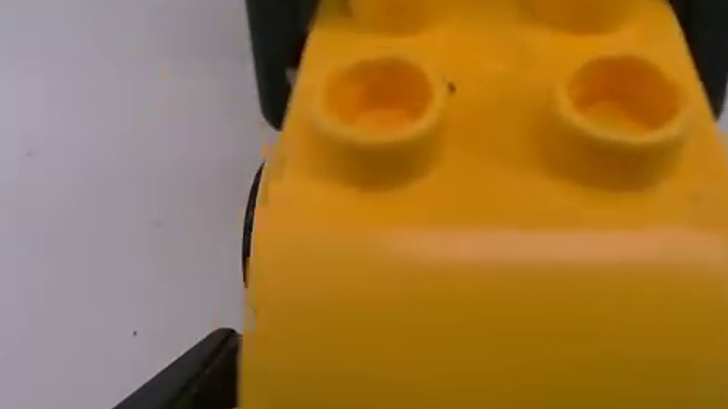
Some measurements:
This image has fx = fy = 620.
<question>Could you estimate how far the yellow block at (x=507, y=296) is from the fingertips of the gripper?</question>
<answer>62mm</answer>
